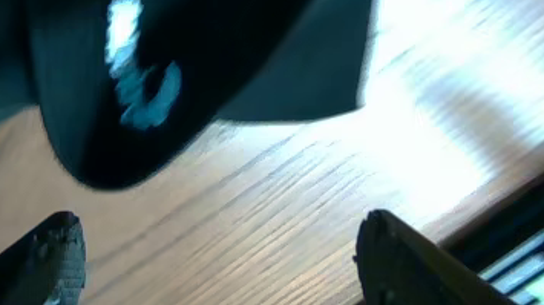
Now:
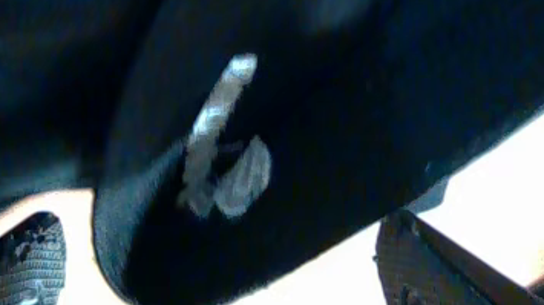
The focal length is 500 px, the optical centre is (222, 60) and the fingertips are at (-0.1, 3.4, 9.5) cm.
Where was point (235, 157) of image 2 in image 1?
[158, 80]
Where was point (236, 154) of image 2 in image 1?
[158, 76]
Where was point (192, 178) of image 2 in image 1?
[124, 99]
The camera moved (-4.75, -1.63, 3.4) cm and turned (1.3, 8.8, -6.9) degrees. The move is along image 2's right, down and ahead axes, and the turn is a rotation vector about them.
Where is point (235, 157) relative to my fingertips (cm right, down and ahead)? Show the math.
In image 1: (158, 80)
Lens distortion: small
Corrected for the turn = (158, 80) rotated by (-1.3, -8.8, 6.9) degrees = (75, 79)
Parallax in x = 75 - 235 = -160 px
Pixels from centre = 75 - 222 = -147 px
Depth = (focal length · move right - pixels from centre · move ahead) / parallax = (500 · (-4.75) - (-147) · 3.4) / (-160) = (-2375 - (-499.8)) / (-160) = -1875.2 / (-160) = 11.7 cm
Right of the camera = (x - centre x) · depth / focal length = (235 - 222) · 11.7 / 500 = 0.3 cm
Down from the camera = (y - centre y) · depth / focal length = (157 - 60) · 11.7 / 500 = 2.3 cm
Offset = (right, down, depth) - fingertips = (0.3, 2.3, 11.7) - (-0.1, 3.4, 9.5) = (0.4, -1.1, 2.2) cm
Between the fingers? no
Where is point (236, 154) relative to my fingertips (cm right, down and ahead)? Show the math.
In image 1: (158, 76)
Lens distortion: small
Corrected for the turn = (158, 76) rotated by (-1.3, -8.8, 6.9) degrees = (76, 75)
Parallax in x = 76 - 236 = -160 px
Pixels from centre = 76 - 222 = -146 px
Depth = (focal length · move right - pixels from centre · move ahead) / parallax = (500 · (-4.75) - (-146) · 3.4) / (-160) = (-2375 - (-496.4)) / (-160) = -1878.6 / (-160) = 11.7 cm
Right of the camera = (x - centre x) · depth / focal length = (236 - 222) · 11.7 / 500 = 0.3 cm
Down from the camera = (y - centre y) · depth / focal length = (154 - 60) · 11.7 / 500 = 2.2 cm
Offset = (right, down, depth) - fingertips = (0.3, 2.2, 11.7) - (-0.1, 3.4, 9.5) = (0.4, -1.2, 2.2) cm
Between the fingers? no
